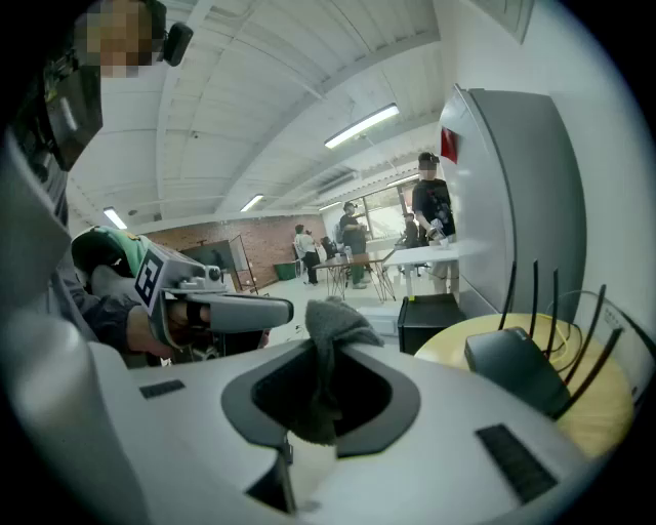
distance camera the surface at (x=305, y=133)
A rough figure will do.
2425 mm
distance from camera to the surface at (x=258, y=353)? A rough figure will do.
73 mm
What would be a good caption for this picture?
A gripper holds a grey towel in a white-ceilinged room while people stand and sit in the background.
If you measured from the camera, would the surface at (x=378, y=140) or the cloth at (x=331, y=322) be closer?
the cloth at (x=331, y=322)
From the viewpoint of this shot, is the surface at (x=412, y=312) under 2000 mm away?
yep
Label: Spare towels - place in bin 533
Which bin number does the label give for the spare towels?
The label says the spare towels go in bin 533.
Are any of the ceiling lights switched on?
Yes, they are.
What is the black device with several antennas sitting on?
A round yellow surface
